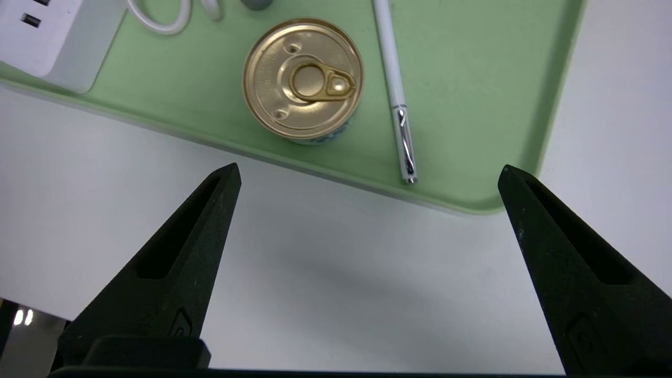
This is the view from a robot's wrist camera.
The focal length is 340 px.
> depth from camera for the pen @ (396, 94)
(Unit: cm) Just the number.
20.8
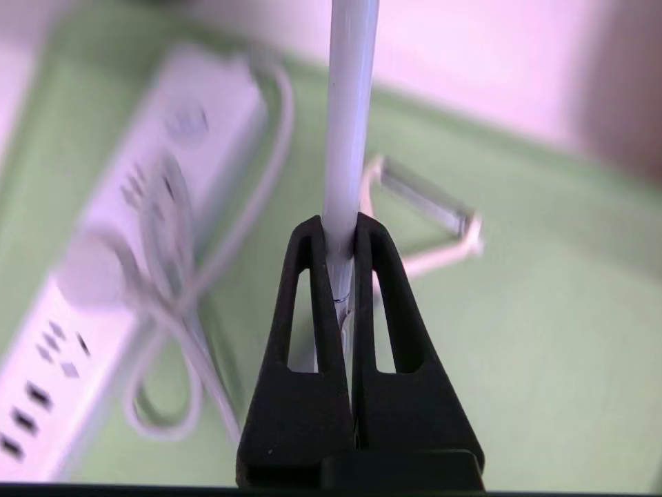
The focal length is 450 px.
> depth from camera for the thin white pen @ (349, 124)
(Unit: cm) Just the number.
9.3
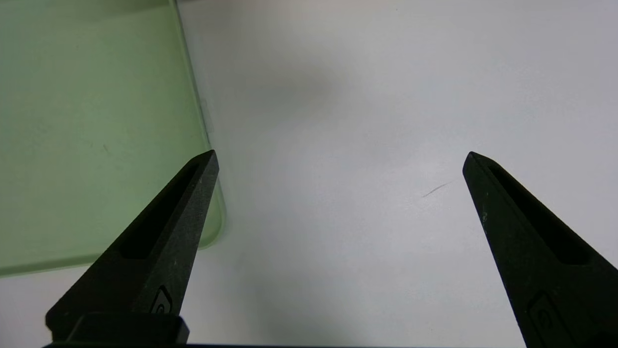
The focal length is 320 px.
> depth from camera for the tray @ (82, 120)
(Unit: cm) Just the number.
31.4
